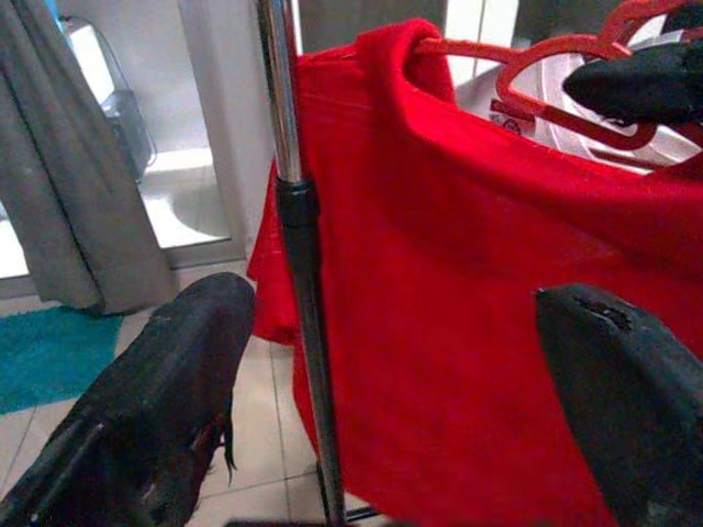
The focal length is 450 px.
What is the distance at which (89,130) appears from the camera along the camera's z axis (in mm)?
905

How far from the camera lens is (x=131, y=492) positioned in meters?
0.060

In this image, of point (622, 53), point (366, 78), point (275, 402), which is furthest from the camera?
point (275, 402)

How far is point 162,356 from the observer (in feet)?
0.221

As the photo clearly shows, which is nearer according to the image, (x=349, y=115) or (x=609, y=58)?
(x=609, y=58)

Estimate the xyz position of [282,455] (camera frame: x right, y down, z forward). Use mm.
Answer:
(-145, 391, 900)

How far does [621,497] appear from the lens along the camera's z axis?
71 millimetres

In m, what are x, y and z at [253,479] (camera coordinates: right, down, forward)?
(-0.197, 0.424, 0.867)

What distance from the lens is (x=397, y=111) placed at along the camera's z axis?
0.848 ft

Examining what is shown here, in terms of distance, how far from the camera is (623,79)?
19.2cm

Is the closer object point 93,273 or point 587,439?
point 587,439

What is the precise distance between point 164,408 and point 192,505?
2.0 cm

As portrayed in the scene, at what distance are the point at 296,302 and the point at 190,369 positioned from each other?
0.311 meters

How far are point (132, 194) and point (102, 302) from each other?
318mm

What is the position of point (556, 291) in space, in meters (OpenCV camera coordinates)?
(0.043, 0.006, 0.094)

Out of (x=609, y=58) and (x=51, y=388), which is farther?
(x=51, y=388)

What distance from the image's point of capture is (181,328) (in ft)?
0.239

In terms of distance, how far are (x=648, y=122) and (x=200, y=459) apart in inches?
8.63

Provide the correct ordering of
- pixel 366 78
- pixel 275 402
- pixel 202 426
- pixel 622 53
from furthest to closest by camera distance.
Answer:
pixel 275 402 → pixel 366 78 → pixel 622 53 → pixel 202 426

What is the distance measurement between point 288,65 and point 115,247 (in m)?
0.987

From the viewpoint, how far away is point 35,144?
908 millimetres

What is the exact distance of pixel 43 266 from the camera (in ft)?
3.426
